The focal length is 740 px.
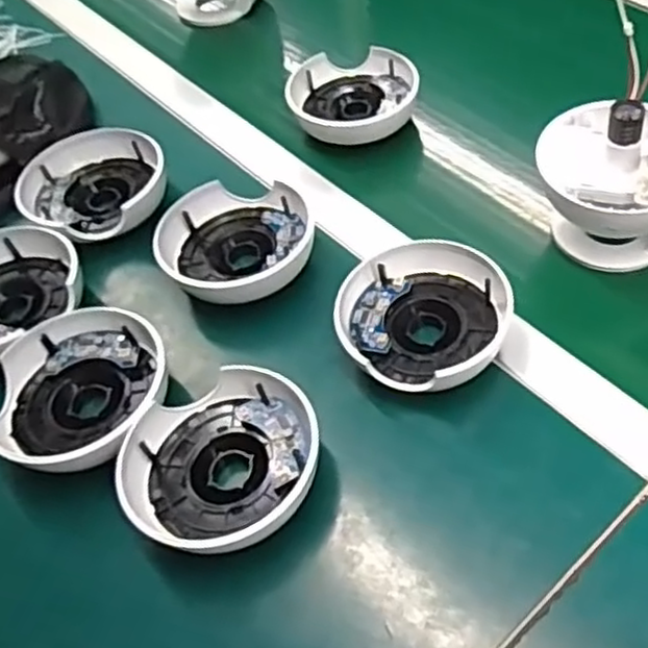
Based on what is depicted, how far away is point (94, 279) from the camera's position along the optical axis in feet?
2.074

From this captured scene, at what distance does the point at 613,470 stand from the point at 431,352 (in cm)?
14.1

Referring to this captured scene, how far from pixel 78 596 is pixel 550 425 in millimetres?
299

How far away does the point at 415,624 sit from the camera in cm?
41.0

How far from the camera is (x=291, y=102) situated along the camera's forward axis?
687 mm

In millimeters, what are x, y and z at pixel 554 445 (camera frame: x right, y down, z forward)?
(147, 77, 457)

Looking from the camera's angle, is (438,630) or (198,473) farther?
(198,473)

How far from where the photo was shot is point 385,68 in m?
0.693

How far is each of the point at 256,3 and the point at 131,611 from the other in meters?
0.671

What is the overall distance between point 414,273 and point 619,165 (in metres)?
0.165

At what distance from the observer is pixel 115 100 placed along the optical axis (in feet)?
2.584

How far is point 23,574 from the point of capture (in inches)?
18.80

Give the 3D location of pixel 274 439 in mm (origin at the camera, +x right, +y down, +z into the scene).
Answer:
(-29, 72, 476)

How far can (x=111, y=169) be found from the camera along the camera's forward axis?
2.266 feet

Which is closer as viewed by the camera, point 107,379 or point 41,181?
point 107,379

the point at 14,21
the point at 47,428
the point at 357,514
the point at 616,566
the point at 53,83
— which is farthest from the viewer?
the point at 14,21

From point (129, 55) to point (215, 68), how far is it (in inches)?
3.54

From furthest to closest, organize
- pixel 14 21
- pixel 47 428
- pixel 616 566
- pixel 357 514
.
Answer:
pixel 14 21 > pixel 47 428 > pixel 357 514 > pixel 616 566

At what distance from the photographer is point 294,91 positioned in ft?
2.281

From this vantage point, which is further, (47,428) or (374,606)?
(47,428)

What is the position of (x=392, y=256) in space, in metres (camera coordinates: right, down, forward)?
(0.051, -0.049, 0.536)

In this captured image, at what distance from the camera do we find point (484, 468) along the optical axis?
463 millimetres

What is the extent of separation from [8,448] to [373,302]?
0.821ft
